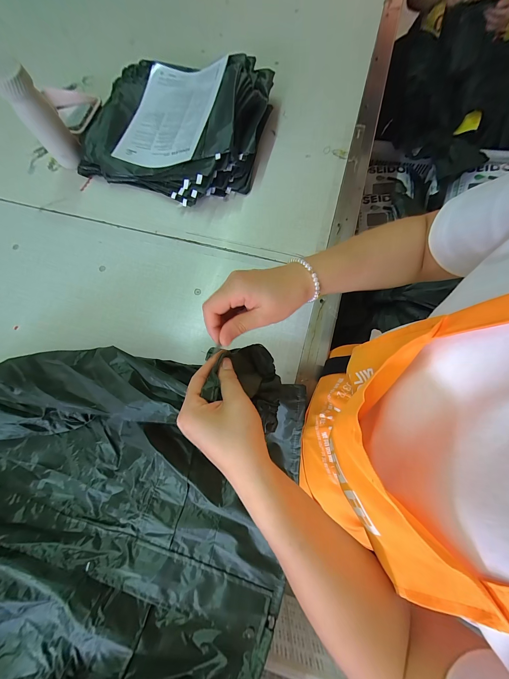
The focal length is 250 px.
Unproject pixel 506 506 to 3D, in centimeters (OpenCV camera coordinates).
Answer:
(13.6, 9.0, 13.4)

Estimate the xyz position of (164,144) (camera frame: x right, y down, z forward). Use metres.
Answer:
(-0.210, -0.452, 0.576)

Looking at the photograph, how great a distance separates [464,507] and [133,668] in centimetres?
53.4

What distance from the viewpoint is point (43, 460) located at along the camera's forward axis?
45.1 centimetres

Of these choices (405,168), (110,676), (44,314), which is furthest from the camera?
(405,168)

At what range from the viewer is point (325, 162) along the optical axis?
0.602 metres

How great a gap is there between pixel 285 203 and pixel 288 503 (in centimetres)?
56.7

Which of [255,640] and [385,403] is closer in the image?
[385,403]

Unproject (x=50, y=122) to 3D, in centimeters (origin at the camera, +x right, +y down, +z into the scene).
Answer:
(-43.5, -46.2, 52.8)

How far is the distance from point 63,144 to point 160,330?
495mm

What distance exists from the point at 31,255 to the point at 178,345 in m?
0.404

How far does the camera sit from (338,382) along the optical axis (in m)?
0.378

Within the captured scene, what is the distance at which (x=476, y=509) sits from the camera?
5.66 inches

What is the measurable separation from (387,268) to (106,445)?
0.533 metres

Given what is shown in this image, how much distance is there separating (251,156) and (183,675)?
91.7cm

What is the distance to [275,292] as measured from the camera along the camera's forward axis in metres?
0.244

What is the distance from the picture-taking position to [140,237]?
1.840ft

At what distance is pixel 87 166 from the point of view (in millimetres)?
578

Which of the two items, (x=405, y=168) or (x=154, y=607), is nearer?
(x=154, y=607)

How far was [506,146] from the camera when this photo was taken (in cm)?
113.0

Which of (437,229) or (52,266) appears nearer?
(437,229)

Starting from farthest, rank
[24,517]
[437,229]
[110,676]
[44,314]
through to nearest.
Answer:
[44,314]
[24,517]
[110,676]
[437,229]

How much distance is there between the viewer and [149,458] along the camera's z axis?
1.434ft
